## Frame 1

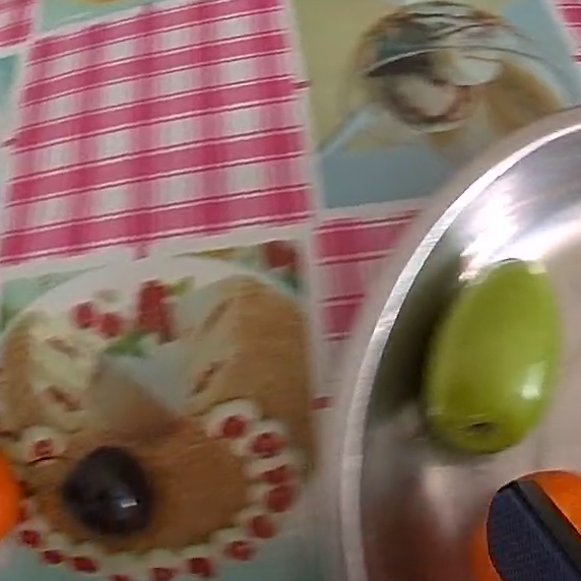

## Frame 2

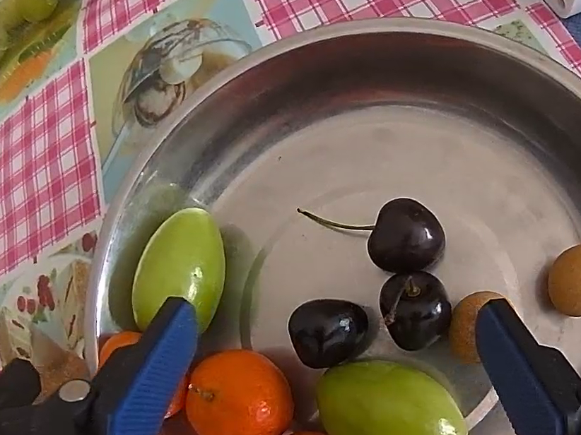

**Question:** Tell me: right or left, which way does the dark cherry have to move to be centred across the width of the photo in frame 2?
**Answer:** Left

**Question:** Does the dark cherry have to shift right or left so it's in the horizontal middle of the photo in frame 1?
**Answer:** Right

